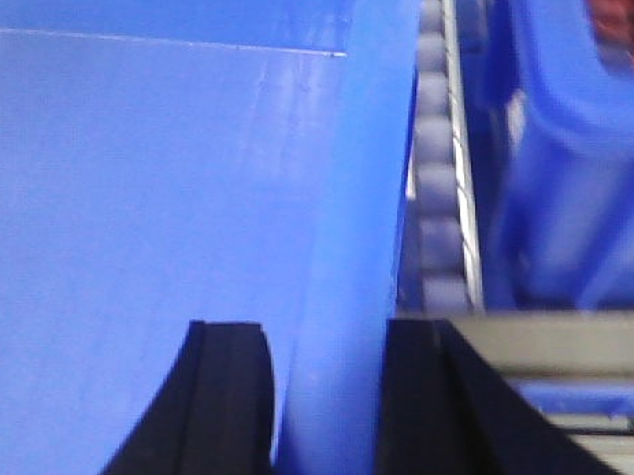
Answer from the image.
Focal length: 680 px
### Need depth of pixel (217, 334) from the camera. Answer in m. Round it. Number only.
0.11

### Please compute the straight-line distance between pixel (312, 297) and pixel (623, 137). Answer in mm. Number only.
128

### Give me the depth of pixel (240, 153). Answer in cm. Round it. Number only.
33

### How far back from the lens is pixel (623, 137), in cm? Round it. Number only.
20

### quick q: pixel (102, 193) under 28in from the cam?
yep

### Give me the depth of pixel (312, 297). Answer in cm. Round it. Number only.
12

